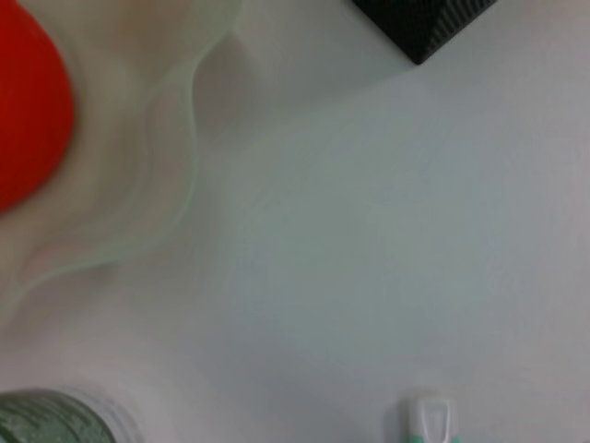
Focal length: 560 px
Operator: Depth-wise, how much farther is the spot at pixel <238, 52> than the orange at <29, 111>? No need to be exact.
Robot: Approximately 4 cm
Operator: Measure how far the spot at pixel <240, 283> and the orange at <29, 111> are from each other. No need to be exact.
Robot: Approximately 9 cm
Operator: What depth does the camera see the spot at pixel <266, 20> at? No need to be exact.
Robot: Approximately 23 cm
